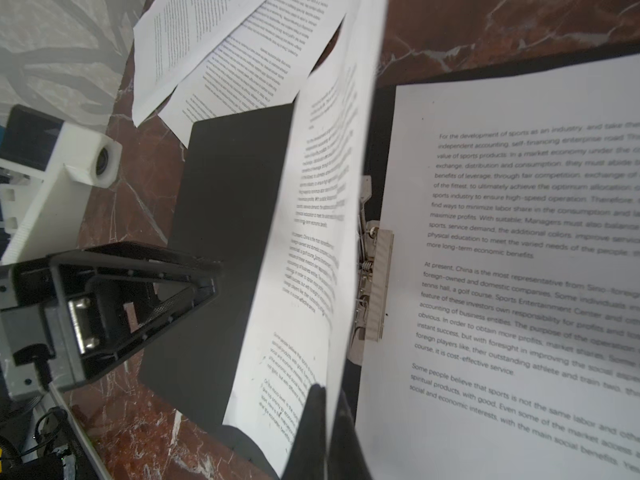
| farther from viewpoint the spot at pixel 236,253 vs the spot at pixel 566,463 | the spot at pixel 236,253 |
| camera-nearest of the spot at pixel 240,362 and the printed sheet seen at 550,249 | the printed sheet seen at 550,249 |
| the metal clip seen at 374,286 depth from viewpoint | 0.18 m |
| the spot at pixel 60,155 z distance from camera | 0.16 m |
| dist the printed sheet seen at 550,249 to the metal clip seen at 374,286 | 0.10 m |
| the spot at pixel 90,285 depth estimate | 0.14 m |
